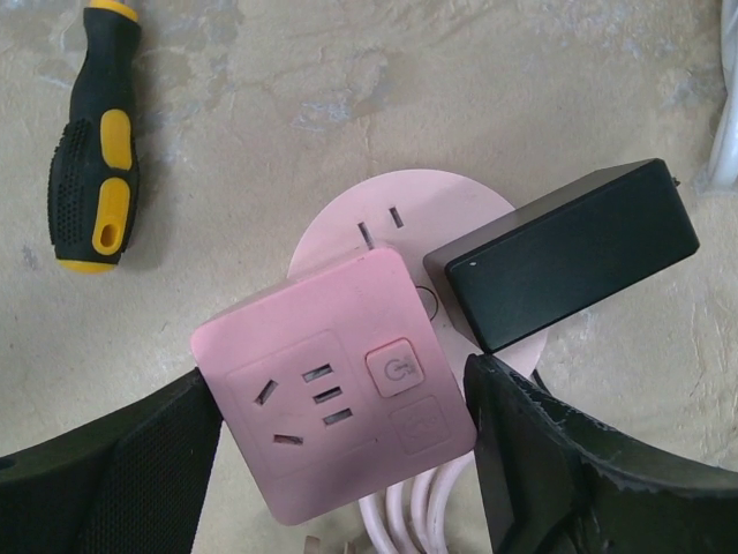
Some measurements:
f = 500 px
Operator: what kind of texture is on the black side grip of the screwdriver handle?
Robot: small raised bumps
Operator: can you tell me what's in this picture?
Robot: a gripper is holding a square pink power socket over a round pink one with a black adapter plugged in, on a worn beige surface with a black and yellow screwdriver handle nearby.
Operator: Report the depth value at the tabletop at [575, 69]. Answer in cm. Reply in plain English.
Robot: 20.4 centimetres, roughly.
